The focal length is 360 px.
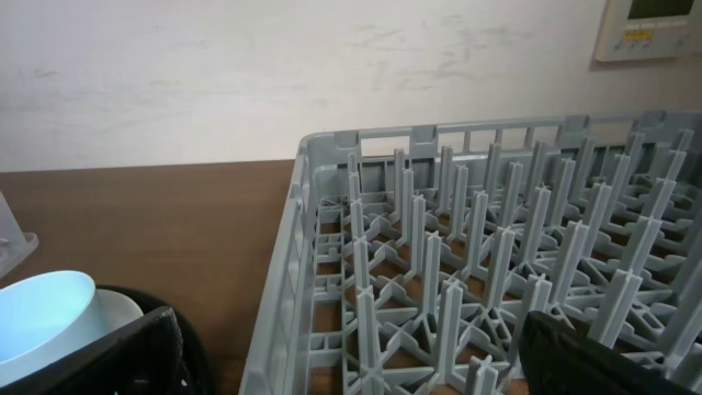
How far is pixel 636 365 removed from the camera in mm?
64

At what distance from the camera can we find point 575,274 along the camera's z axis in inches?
12.30

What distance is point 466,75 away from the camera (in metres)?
0.553

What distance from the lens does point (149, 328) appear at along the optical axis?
0.266ft

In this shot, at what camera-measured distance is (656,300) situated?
293mm

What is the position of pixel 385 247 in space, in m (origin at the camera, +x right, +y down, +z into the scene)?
(0.038, 0.051, 0.362)

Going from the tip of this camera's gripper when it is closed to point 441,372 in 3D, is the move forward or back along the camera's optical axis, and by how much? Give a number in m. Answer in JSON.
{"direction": "forward", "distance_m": 0.149}

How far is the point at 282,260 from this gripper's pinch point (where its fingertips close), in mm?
142

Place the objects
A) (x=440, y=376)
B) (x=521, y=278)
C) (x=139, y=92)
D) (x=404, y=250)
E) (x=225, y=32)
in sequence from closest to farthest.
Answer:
(x=440, y=376), (x=521, y=278), (x=404, y=250), (x=225, y=32), (x=139, y=92)

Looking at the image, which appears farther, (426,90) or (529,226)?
(426,90)

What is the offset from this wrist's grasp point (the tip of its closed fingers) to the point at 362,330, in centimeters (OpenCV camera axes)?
(0.9, 5.0, 13.0)

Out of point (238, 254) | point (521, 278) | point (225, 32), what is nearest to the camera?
point (521, 278)

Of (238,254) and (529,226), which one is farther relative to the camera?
(238,254)

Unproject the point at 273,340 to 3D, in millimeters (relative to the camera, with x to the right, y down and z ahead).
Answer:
(-39, 76, 187)

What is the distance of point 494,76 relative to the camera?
551 mm

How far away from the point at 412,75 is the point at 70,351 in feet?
1.709

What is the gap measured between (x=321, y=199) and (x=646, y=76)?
0.532m

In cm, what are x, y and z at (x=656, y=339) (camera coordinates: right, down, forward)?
(22.4, 10.4, 25.7)

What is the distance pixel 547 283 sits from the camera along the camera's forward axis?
20.9cm

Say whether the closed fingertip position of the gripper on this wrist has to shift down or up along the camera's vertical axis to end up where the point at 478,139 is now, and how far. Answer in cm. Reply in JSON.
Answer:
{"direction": "up", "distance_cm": 11.5}

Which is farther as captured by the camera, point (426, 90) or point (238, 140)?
point (238, 140)

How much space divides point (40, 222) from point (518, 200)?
0.656 m

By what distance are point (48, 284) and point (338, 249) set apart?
0.789 feet

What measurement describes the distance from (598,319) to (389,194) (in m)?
0.269

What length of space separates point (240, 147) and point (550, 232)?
494 mm

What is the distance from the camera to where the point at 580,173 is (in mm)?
426

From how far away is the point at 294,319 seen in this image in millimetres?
236
